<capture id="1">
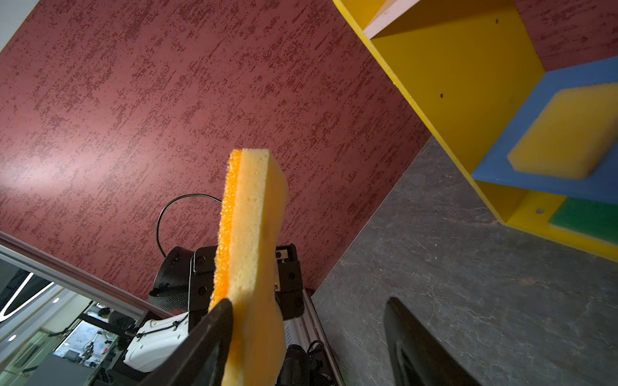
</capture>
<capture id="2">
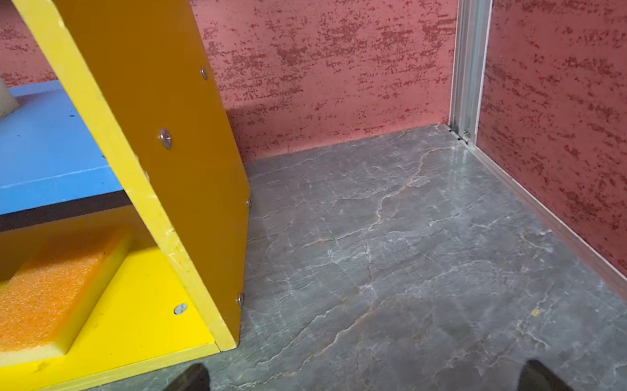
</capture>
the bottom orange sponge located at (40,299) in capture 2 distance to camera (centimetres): 27
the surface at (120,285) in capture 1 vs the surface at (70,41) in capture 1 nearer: surface at (70,41) in capture 1
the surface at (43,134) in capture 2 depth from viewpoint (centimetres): 20
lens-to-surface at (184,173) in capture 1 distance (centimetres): 59
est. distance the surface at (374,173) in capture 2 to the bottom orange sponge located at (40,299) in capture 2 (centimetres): 31
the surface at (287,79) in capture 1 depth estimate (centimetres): 62
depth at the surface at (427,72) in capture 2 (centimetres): 45
